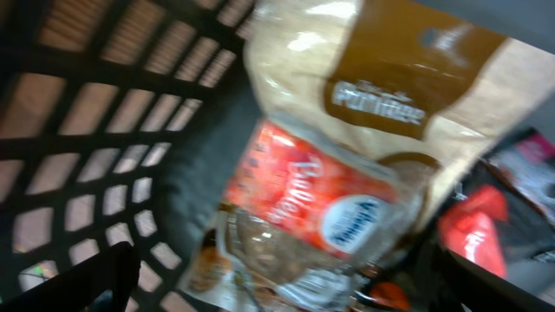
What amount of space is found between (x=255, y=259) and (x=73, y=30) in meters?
0.144

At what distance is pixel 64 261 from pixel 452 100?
217mm

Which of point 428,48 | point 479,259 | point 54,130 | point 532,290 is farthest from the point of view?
point 532,290

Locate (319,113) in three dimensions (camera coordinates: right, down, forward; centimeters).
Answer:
(2.1, -2.2, 14.4)

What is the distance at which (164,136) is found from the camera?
0.567ft

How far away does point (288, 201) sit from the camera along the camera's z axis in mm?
133

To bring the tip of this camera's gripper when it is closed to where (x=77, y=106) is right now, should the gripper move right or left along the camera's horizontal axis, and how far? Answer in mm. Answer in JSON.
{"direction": "left", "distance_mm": 74}

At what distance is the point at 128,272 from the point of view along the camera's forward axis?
0.091m

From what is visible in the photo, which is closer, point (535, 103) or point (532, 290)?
point (535, 103)

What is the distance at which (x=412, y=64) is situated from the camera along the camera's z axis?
0.132 m

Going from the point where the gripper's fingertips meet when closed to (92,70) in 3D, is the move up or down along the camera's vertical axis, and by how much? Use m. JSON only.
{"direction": "up", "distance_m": 0.064}

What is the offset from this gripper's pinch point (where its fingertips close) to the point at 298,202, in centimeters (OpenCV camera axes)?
(1.1, -1.2, 3.7)

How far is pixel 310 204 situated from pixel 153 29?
0.097m

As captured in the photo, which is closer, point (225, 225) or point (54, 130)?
point (54, 130)

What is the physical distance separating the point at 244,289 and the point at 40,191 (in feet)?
0.420

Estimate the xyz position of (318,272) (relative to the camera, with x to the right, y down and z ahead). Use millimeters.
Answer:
(25, 71, 171)

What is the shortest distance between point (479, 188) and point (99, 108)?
206 mm

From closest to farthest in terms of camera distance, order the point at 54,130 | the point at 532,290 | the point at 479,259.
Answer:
the point at 54,130 → the point at 479,259 → the point at 532,290

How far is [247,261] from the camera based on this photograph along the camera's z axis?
17.6cm

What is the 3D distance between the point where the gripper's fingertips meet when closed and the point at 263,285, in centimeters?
10.4

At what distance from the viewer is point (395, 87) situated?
0.468 ft

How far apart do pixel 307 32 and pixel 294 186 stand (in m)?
0.072

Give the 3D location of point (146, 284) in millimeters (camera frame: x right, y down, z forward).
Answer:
(-82, 80, 174)

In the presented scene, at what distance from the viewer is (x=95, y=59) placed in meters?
0.096

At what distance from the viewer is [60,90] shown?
9.4cm

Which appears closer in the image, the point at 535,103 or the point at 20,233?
the point at 20,233

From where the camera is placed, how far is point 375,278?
17.5 cm
